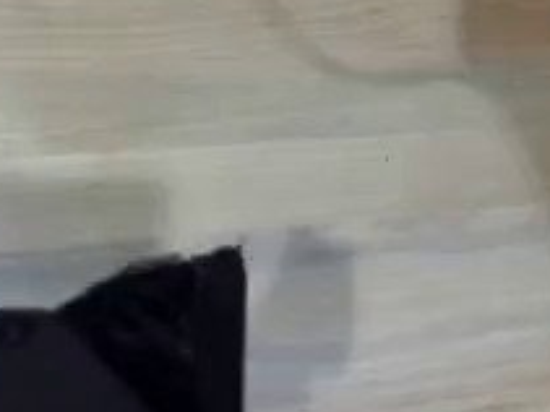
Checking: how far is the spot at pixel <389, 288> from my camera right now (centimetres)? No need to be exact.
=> 52 cm
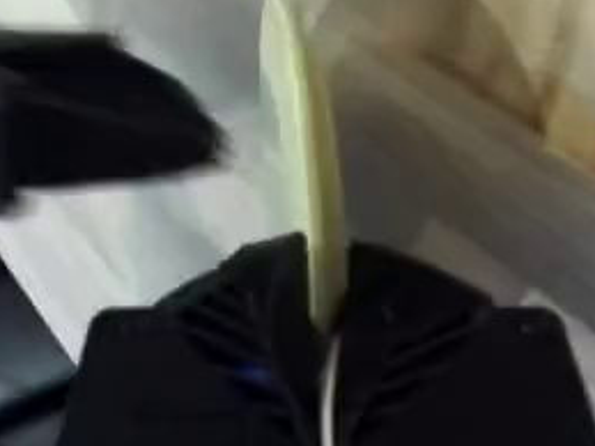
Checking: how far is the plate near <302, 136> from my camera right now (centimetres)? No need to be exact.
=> 18 cm
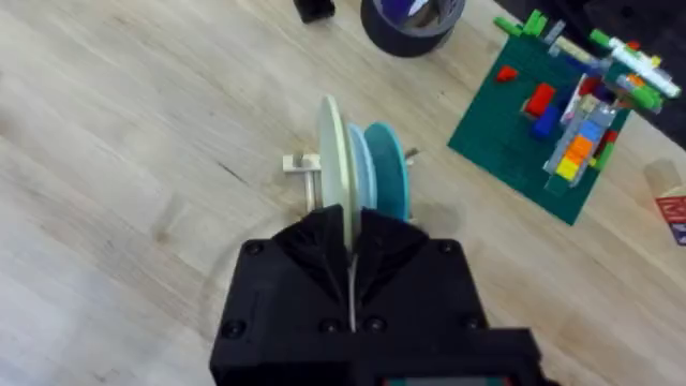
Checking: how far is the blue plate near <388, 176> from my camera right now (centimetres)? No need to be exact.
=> 29 cm
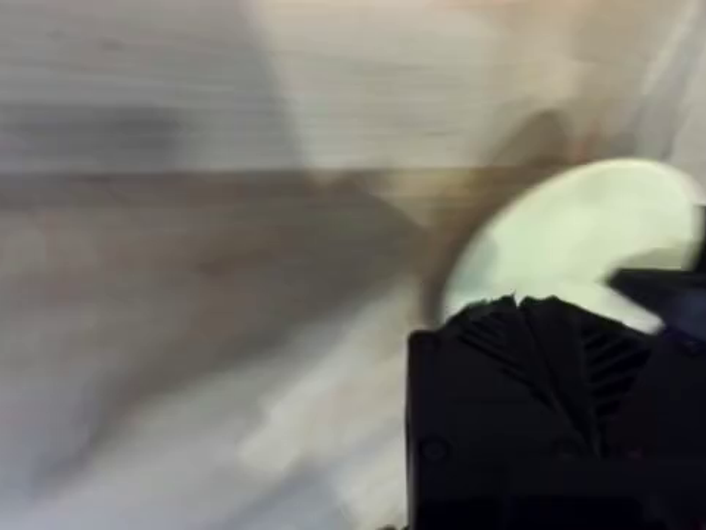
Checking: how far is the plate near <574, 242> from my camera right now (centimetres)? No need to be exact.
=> 19 cm
